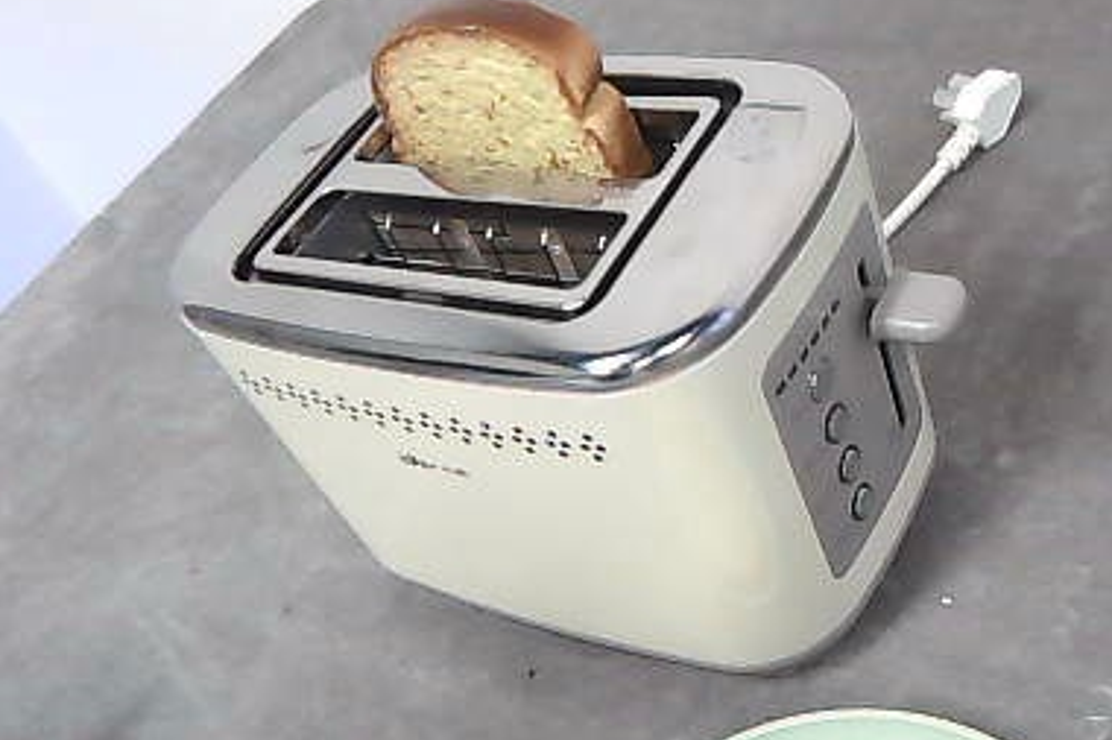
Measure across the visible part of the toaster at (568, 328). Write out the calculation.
True size ~ 28.7 cm
Opposite edges: (180, 249), (926, 401)
Apparent size = sqrt((926 - 180)**2 + (401 - 249)**2) = 761 px
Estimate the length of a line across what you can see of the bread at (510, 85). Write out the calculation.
True size ~ 5.9 cm
Opposite edges: (507, 2), (514, 175)
Apparent size = sqrt((514 - 507)**2 + (175 - 2)**2) = 173 px
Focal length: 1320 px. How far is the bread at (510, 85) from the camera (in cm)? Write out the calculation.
Distance = focal length * true size / apparent size = 1320 * 5.9 / 173 = 45.0 cm
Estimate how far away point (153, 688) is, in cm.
62.7
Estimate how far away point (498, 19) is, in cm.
44.4
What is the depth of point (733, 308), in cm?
38.7
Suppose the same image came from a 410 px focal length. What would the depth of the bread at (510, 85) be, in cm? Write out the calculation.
Distance = focal length * true size / apparent size = 410 * 5.9 / 173 = 14.0 cm
